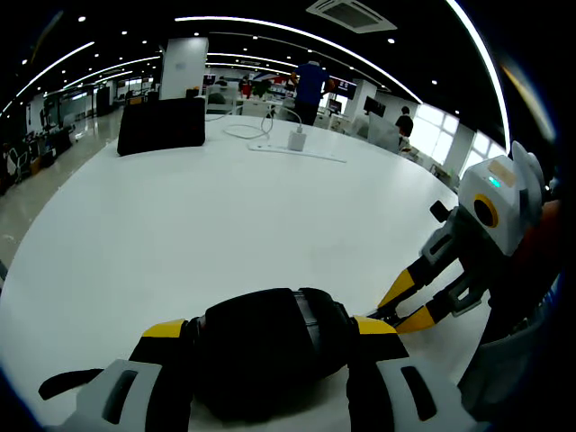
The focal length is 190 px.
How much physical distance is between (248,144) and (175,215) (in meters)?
0.336

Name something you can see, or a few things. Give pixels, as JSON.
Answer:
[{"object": "black tape measure case", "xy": [271, 346]}]

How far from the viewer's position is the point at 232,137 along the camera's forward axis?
1.684 ft

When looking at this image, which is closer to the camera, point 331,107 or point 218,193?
point 218,193

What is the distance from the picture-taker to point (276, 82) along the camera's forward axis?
482.4 cm

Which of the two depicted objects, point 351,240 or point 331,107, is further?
point 331,107

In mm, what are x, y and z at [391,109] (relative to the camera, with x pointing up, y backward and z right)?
(4088, -4826, 3948)

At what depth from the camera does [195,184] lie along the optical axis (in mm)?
276

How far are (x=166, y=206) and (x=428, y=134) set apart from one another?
6.437 metres

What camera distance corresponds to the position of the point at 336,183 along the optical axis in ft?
1.271

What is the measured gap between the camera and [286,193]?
0.305 meters

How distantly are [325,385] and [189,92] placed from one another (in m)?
5.737

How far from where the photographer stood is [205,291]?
15.0 cm

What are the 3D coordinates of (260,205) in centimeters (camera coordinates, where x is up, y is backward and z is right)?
(3.0, -26.3, -2.3)

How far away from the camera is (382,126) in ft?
4.589

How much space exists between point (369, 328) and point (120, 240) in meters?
0.241

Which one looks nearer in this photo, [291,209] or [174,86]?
[291,209]

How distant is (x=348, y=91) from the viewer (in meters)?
3.142
